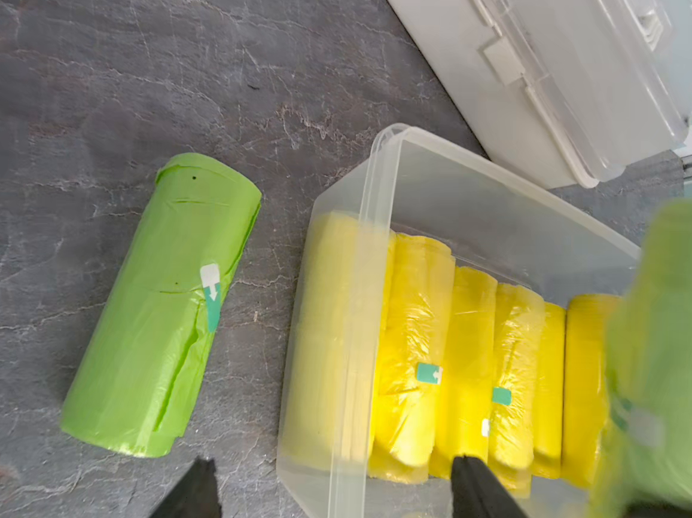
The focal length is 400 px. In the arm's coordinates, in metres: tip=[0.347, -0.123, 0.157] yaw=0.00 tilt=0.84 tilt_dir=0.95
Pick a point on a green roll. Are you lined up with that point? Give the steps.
Green roll: at (131, 399)
Where the gripper would land if lowered vertically: (183, 404)
Error right in the image ≈ -0.032 m
Error up in the image ≈ 0.010 m
Image right, in the arm's axes = (cos(yaw), sin(yaw)) = (cos(0.00), sin(0.00)) = (1.000, 0.000)
Image up, in the arm's axes = (-sin(yaw), cos(yaw)) = (0.000, 1.000)
Move = error right × image right + error up × image up = -0.032 × (1.000, 0.000) + 0.010 × (0.000, 1.000) = (-0.032, 0.010) m
New position = tip + move = (0.347, -0.123) + (-0.032, 0.010) = (0.315, -0.113) m
Distance to move = √((-0.032)² + 0.010²) = 0.034 m
Lined up (within 0.02 m)? 0.034 ≥ 0.02, so no
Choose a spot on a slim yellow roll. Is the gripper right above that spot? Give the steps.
Slim yellow roll: at (590, 309)
Where the gripper would land if lowered vertically: (183, 404)
Error right in the image ≈ 0.294 m
Error up in the image ≈ 0.052 m
Image right, in the arm's axes = (cos(yaw), sin(yaw)) = (cos(0.00), sin(0.00)) = (1.000, 0.000)
Image up, in the arm's axes = (-sin(yaw), cos(yaw)) = (0.000, 1.000)
Move = error right × image right + error up × image up = 0.294 × (1.000, 0.000) + 0.052 × (0.000, 1.000) = (0.294, 0.052) m
New position = tip + move = (0.347, -0.123) + (0.294, 0.052) = (0.641, -0.071) m
Distance to move = √(0.294² + 0.052²) = 0.299 m
Lined up (within 0.02 m)? 0.299 ≥ 0.02, so no
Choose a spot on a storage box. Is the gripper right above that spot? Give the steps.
Storage box: at (542, 6)
Where the gripper would land if lowered vertically: (183, 404)
Error right in the image ≈ 0.191 m
Error up in the image ≈ 0.235 m
Image right, in the arm's axes = (cos(yaw), sin(yaw)) = (cos(0.00), sin(0.00)) = (1.000, 0.000)
Image up, in the arm's axes = (-sin(yaw), cos(yaw)) = (0.000, 1.000)
Move = error right × image right + error up × image up = 0.191 × (1.000, 0.000) + 0.235 × (0.000, 1.000) = (0.191, 0.235) m
New position = tip + move = (0.347, -0.123) + (0.191, 0.235) = (0.538, 0.112) m
Distance to move = √(0.191² + 0.235²) = 0.303 m
Lined up (within 0.02 m)? 0.303 ≥ 0.02, so no
